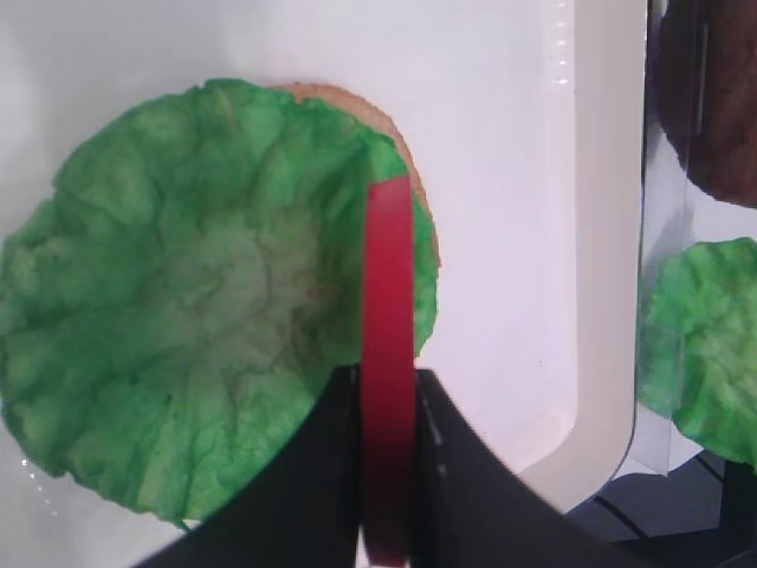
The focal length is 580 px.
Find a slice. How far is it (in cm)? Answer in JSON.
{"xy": [388, 296], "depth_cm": 9.4}
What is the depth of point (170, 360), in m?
0.15
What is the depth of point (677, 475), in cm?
37.9
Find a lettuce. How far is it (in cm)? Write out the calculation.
Pixel: (189, 321)
Opposite edges: (130, 508), (236, 79)
Apparent span = sqrt((236 - 130)^2 + (508 - 79)^2) = 442 px
Actual span: about 11.4 cm
Depth = focal length * actual span / apparent span = 580 * 11.4 / 442 = 15.0 cm
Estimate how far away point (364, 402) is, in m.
0.09
